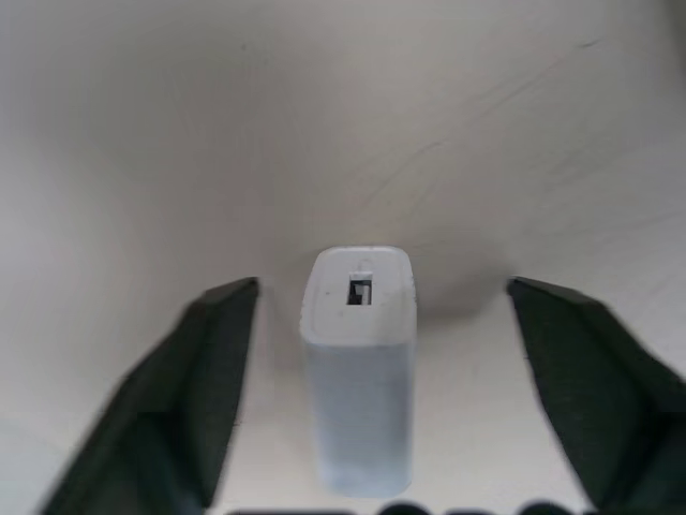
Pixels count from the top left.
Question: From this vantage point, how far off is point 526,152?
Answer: 8.7 centimetres

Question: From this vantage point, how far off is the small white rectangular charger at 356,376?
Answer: 8.1 centimetres

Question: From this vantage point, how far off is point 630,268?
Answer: 9.8 centimetres

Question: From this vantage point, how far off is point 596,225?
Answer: 9.4 centimetres

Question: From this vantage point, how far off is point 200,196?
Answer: 9.8 centimetres

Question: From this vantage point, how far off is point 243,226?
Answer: 10.2 centimetres

